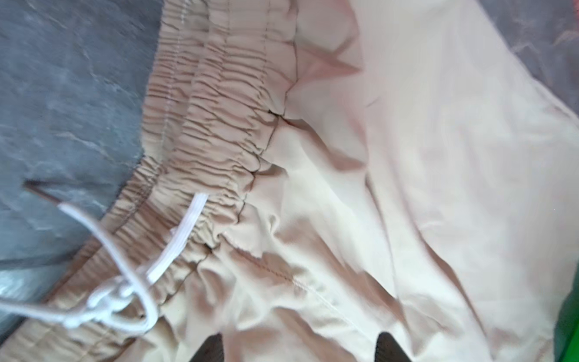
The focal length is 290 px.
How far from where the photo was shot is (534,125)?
11.25 inches

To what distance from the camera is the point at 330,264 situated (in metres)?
0.194

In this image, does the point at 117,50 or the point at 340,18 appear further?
the point at 340,18

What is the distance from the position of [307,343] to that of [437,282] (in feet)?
0.468

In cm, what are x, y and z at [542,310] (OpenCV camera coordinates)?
(32.0, 15.3, 35.9)

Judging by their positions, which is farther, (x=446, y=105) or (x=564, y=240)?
(x=564, y=240)

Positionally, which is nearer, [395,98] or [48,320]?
[48,320]

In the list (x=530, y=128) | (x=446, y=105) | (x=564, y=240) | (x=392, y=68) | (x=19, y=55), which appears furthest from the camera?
(x=564, y=240)

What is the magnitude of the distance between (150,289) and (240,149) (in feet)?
0.250

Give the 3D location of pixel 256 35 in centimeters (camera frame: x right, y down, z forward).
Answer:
(-1.7, -7.3, 15.8)

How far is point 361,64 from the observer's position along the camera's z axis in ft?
0.636

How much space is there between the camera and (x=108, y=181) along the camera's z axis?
152 millimetres

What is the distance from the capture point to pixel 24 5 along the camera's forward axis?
0.423 ft

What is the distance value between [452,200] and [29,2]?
299 millimetres

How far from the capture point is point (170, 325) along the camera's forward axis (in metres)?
0.152

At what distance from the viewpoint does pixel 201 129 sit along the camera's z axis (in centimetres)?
14.4

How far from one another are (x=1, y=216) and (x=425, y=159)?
0.862 ft

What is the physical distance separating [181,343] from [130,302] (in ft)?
0.108

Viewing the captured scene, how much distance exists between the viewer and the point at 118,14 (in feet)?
0.466

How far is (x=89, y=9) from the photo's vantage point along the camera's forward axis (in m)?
0.138

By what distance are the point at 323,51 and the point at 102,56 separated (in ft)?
0.383

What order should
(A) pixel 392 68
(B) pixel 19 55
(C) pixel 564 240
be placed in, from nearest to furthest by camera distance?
(B) pixel 19 55 < (A) pixel 392 68 < (C) pixel 564 240

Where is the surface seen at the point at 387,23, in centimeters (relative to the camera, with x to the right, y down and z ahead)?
(6.7, -10.0, 19.9)
